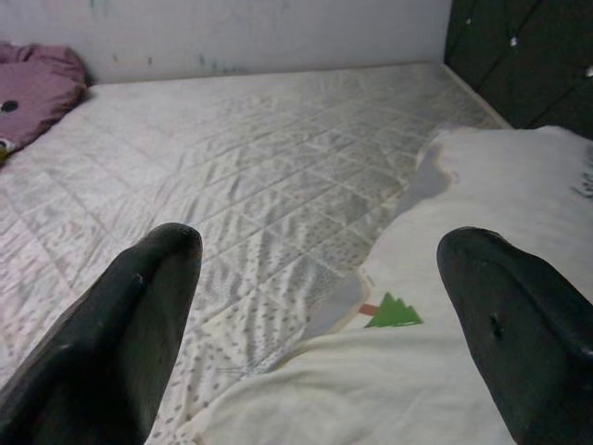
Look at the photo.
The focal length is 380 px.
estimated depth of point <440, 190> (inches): 18.2
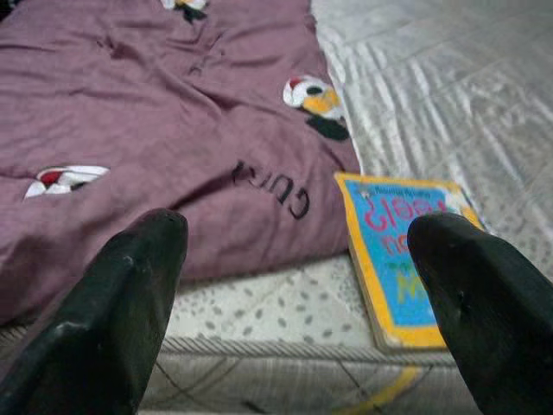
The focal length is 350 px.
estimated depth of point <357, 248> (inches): 12.3
